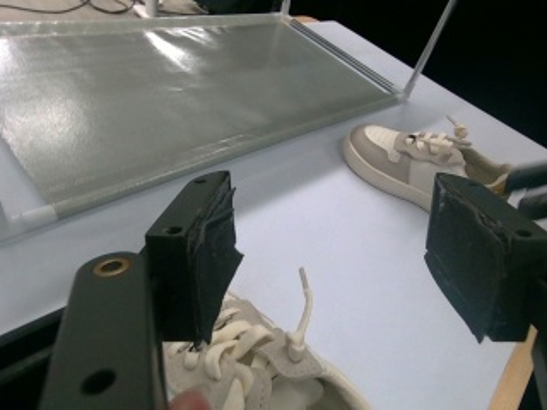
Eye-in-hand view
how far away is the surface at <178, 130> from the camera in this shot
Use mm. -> about 344 mm
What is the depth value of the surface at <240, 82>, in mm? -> about 430 mm
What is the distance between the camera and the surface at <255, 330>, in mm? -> about 161 mm
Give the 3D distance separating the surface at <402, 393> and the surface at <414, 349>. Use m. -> about 0.033 m
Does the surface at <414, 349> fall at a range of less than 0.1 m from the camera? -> no
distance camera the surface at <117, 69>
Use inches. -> about 15.3 in
